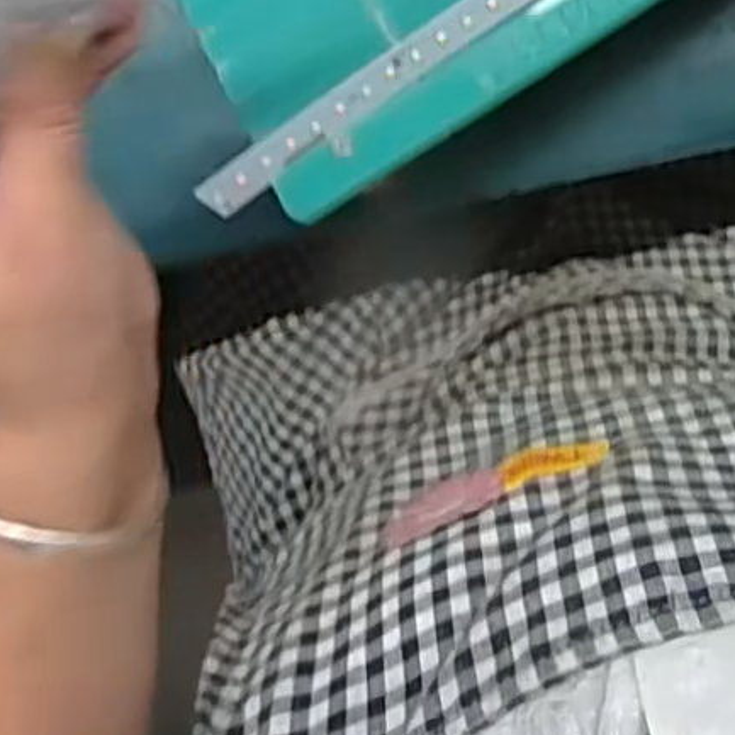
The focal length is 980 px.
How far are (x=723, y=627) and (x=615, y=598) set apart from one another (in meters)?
0.026

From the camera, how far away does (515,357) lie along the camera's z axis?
1.469ft

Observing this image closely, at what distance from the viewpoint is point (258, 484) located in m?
0.552

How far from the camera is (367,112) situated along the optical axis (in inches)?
12.51

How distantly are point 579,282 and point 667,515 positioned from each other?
0.767 feet

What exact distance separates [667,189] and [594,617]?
0.333 metres

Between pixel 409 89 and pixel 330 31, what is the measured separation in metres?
0.046

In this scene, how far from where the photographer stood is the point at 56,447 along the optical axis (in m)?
0.312

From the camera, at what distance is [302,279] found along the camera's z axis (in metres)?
0.517

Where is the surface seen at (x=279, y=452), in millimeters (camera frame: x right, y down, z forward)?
(-42, 39, 534)

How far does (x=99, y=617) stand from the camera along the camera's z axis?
1.180ft

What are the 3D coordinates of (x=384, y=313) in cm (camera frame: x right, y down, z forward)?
(1.0, -2.9, 49.6)

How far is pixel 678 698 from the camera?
0.221 metres

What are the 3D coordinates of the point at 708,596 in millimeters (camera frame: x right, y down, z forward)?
(79, 52, 227)

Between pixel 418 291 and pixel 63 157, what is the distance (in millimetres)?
253

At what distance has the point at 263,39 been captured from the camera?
13.59 inches

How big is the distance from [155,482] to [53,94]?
0.484 feet

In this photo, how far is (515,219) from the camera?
0.494m
